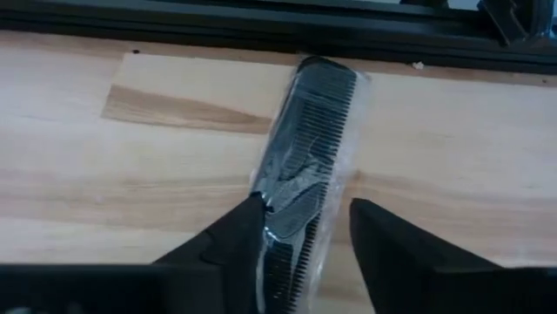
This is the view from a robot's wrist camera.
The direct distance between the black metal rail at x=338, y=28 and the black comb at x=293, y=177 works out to 7.9cm.
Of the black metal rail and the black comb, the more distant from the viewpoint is the black metal rail.
